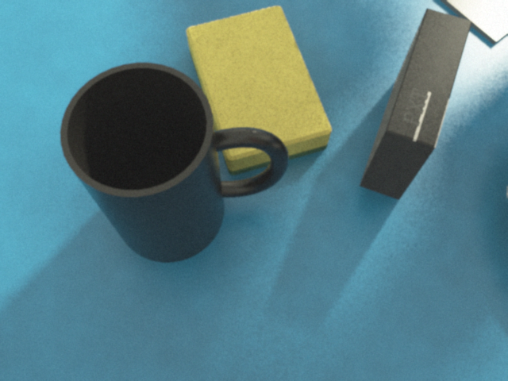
Work out how far the mug @ (151, 148) is from the camera's viewpoint.
A: 0.198 metres B: 0.531 metres C: 0.324 metres D: 0.869 metres
Answer: C
Quick one: depth of the box @ (417, 104)?
A: 0.197 metres B: 0.283 metres
Answer: B
Depth reading at the sponge @ (258, 84)?
A: 0.343 metres B: 0.743 metres
Answer: A
Distance of pixel (222, 120) from the lens?
A: 0.333 metres B: 0.766 metres C: 0.220 metres D: 0.505 metres
Answer: A
what is distance of pixel (482, 275) to the camera
A: 0.323 metres B: 0.552 metres
Answer: A
